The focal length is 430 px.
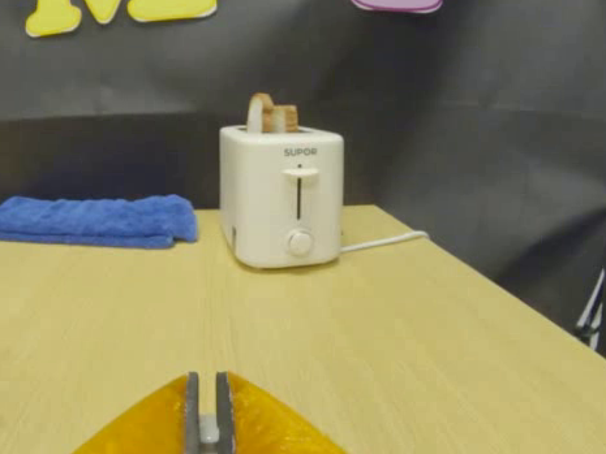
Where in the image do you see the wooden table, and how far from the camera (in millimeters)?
(415, 367), 301 millimeters

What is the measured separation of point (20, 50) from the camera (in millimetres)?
557

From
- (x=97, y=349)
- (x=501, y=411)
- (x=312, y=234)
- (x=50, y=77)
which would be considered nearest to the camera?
(x=501, y=411)

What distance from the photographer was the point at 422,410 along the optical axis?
248 millimetres

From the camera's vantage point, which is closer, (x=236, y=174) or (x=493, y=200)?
(x=236, y=174)

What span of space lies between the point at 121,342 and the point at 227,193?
302 mm

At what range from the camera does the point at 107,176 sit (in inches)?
25.87

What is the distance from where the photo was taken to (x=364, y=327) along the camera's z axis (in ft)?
1.196

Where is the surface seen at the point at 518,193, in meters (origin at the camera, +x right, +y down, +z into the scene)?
(0.380, -0.057, 0.659)

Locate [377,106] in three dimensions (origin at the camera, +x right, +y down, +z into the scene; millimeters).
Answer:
(129, -220, 653)

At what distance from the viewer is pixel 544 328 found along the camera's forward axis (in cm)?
34.8

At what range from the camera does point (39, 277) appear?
1.310 feet

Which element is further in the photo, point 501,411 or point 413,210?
point 413,210

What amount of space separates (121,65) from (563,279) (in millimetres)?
891

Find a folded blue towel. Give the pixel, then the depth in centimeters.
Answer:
(82, 219), 57.7 centimeters

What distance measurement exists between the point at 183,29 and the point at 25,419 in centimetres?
63.9

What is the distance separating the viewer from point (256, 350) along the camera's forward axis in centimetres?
31.8

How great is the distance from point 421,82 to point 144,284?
541mm

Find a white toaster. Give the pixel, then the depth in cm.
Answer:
(282, 198), 45.3 cm

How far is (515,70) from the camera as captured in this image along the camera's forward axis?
598 millimetres
